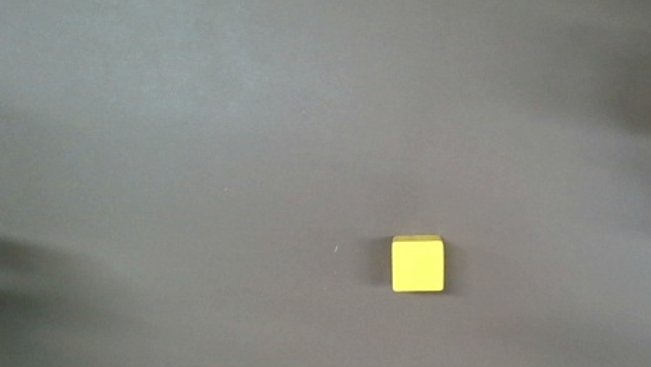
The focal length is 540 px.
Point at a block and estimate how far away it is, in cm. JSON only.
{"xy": [417, 264], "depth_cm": 51.8}
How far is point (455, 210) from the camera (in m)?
0.56
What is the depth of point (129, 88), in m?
0.55
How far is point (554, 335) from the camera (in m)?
0.58
